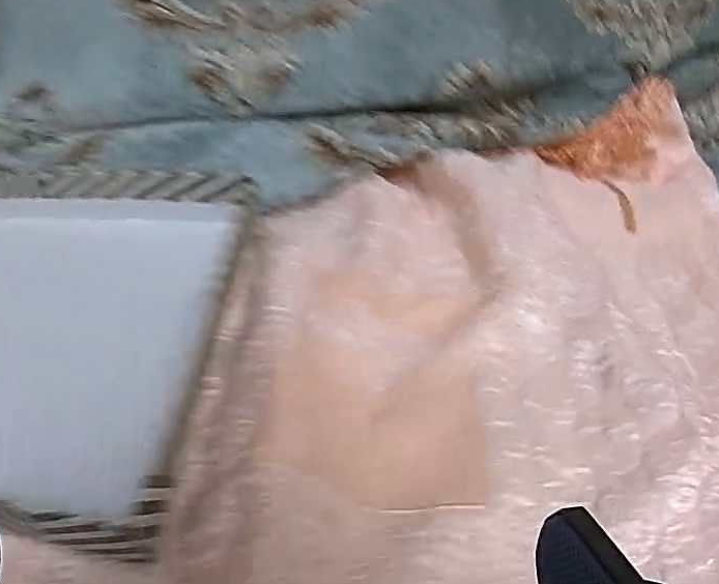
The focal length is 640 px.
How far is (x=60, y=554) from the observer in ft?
0.76

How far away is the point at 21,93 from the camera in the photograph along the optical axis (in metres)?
0.44

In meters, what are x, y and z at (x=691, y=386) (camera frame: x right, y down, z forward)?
(0.176, 0.046, 0.301)

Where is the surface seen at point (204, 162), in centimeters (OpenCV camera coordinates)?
(-10.7, -9.3, 43.6)

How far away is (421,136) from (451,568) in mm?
278

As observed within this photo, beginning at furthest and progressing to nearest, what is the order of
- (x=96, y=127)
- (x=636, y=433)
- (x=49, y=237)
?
(x=96, y=127) → (x=49, y=237) → (x=636, y=433)

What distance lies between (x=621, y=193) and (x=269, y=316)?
259 mm

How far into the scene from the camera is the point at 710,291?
0.35m

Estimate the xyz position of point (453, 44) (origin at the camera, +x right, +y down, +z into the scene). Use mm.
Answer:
(71, -175, 428)

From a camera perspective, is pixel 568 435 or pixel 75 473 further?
pixel 568 435

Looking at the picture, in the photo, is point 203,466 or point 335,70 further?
point 335,70

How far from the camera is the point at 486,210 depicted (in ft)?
1.22

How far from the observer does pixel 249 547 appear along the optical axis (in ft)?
0.75

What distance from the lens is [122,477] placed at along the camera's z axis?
10.20 inches

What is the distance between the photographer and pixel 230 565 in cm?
22.8

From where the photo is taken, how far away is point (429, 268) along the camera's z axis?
1.217 feet

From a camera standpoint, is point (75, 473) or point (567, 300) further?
point (567, 300)

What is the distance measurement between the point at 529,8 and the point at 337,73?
149mm

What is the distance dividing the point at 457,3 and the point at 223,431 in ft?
1.07

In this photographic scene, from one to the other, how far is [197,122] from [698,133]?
397mm

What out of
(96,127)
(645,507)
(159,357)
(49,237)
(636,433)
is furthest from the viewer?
(96,127)

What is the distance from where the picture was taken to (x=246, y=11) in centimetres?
42.2

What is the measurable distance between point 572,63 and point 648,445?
30.1cm
